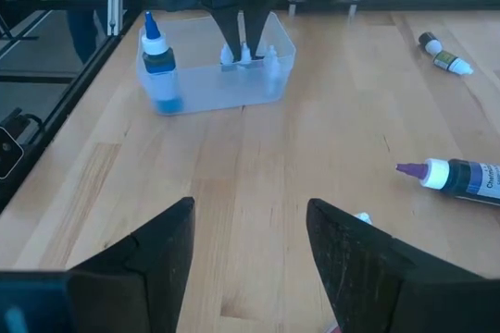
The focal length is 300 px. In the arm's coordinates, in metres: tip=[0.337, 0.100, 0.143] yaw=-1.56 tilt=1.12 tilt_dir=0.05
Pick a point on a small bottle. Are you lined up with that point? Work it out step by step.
Small bottle: pixel (445, 60)
Going straight down, the gripper lands at: (252, 332)
Error right in the picture ≈ 0.285 m
Error up in the picture ≈ 0.323 m
Picture right, in the arm's axes = (cos(yaw), sin(yaw)) = (cos(-1.56), sin(-1.56)) = (0.011, -1.000)
Picture up, in the arm's axes = (-sin(yaw), cos(yaw)) = (1.000, 0.011)
Move = error right · picture right + error up · picture up = 0.285 · (0.011, -1.000) + 0.323 · (1.000, 0.011) = (0.326, -0.281) m
Goal = tip + move = (0.337, 0.100) + (0.326, -0.281) = (0.663, -0.181) m
Length of the move = √(0.326² + (-0.281)²) = 0.430 m
Lined up (within 0.02 m)? 0.430 ≥ 0.02, so no
